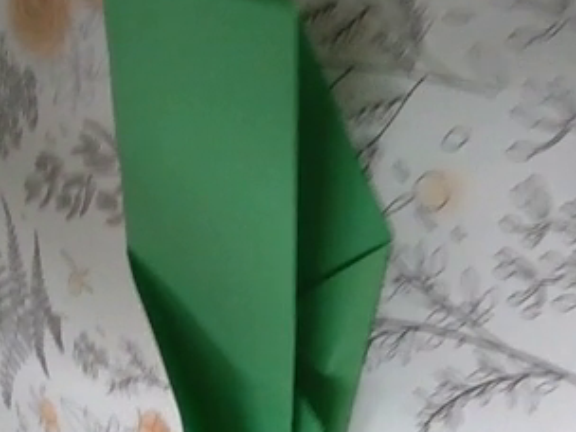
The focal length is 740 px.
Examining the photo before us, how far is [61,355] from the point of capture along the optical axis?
29.7 centimetres

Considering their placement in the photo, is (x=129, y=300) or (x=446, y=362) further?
(x=129, y=300)

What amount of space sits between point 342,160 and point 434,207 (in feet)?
0.092

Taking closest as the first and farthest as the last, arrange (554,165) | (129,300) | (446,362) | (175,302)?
(554,165) < (446,362) < (175,302) < (129,300)

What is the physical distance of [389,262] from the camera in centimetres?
18.5

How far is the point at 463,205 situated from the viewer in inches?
6.67

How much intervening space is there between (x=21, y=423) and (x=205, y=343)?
159 millimetres

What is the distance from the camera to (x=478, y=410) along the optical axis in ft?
0.567

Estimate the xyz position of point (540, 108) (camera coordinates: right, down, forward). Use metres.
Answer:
(0.053, -0.022, 0.155)

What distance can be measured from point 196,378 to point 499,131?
116 mm

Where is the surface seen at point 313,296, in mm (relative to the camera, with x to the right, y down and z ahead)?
(7, 22, 196)

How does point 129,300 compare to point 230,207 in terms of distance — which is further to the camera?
point 129,300

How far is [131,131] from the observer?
8.71 inches

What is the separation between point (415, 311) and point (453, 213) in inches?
1.07

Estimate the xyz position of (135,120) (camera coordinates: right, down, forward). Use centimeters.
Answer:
(-4.4, -2.7, 21.7)

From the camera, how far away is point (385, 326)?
188 millimetres

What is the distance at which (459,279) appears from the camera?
0.172 meters

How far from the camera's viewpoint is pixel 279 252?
0.176 m

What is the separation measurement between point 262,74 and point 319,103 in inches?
1.12

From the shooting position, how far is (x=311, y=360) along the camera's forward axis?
0.649 feet

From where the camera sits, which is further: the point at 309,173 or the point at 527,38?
the point at 309,173

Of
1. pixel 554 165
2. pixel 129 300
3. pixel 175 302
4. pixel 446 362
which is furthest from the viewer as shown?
pixel 129 300

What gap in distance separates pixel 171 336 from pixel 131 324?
0.036 meters
